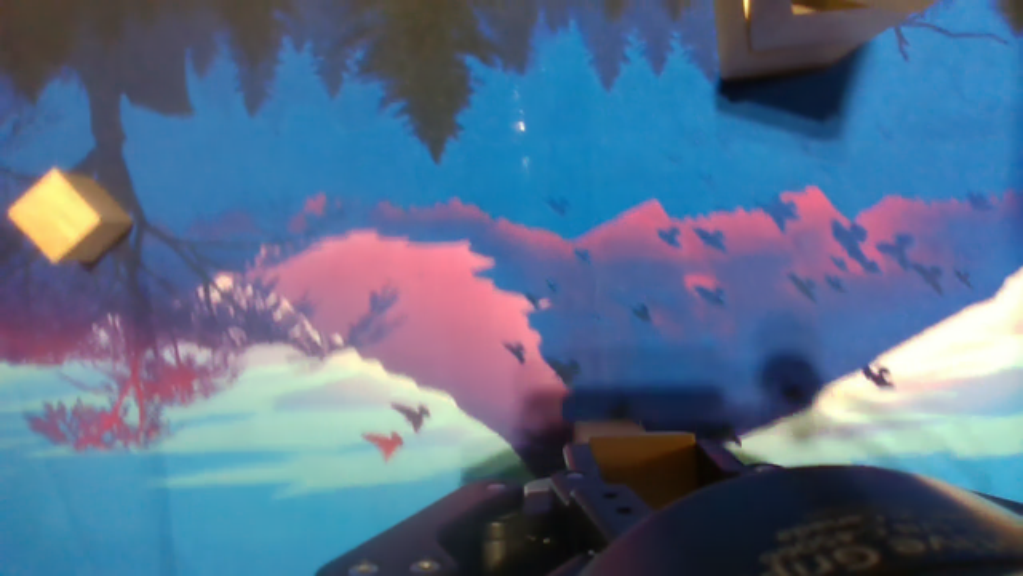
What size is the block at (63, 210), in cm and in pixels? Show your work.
True size ≈ 4.2 cm
Edges: (37, 183), (103, 252)
Apparent size = √((103 − 37)² + (252 − 183)²) = 95 px
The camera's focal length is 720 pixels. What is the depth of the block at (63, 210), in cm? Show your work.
Distance = focal length × true size / apparent size = 720 × 4.2 / 95 = 31.8 cm
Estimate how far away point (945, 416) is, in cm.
35.5
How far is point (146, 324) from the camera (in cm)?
35.6
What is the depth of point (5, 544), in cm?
36.5
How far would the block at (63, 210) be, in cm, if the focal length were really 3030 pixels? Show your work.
Distance = focal length × true size / apparent size = 3030 × 4.2 / 95 = 134.0 cm
